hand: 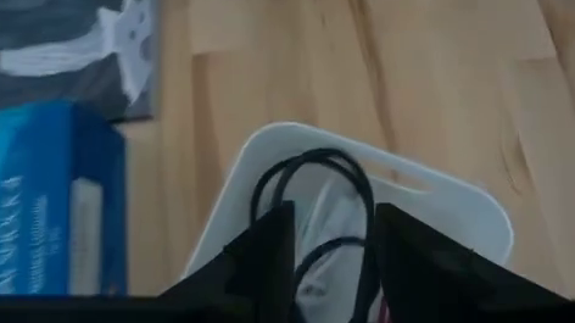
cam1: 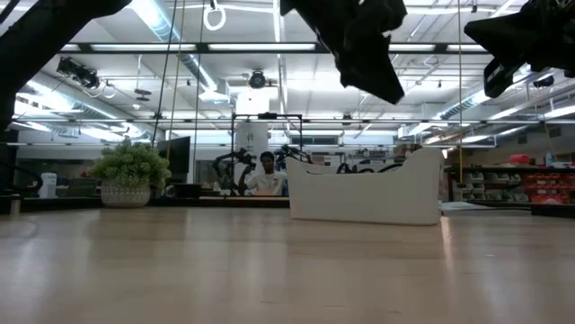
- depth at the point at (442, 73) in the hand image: 29 cm
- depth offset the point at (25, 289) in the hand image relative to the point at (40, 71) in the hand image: -11 cm
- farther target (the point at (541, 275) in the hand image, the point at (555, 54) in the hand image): the point at (555, 54) in the hand image
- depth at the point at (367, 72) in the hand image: 30 cm
